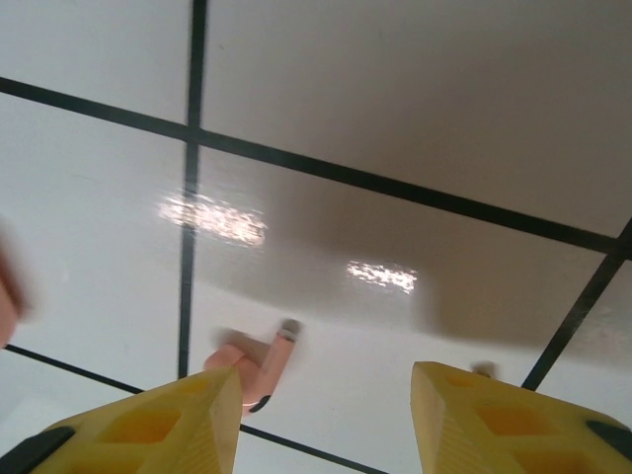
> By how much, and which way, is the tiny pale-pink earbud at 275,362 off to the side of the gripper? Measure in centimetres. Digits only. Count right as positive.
-1.4
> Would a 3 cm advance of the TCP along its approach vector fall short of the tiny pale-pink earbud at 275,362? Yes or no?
No
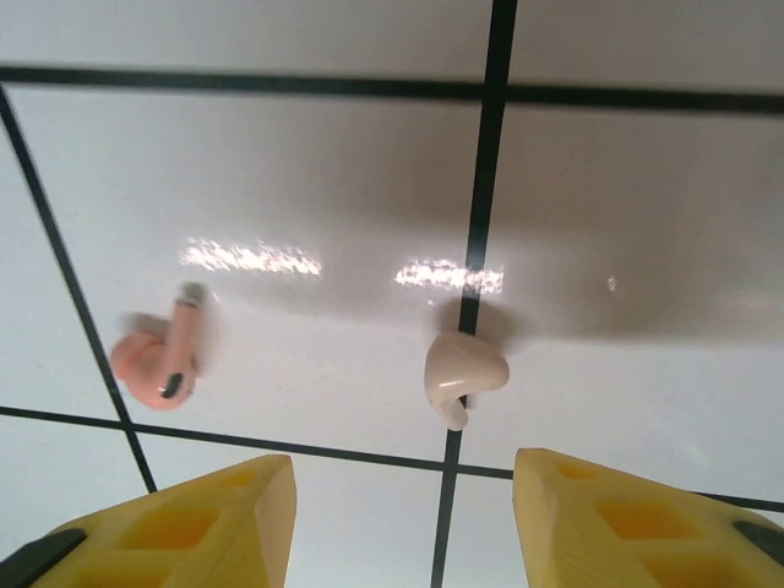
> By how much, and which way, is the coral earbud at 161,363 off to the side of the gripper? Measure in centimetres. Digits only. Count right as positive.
-5.8
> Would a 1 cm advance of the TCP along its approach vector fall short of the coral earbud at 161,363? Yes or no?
Yes
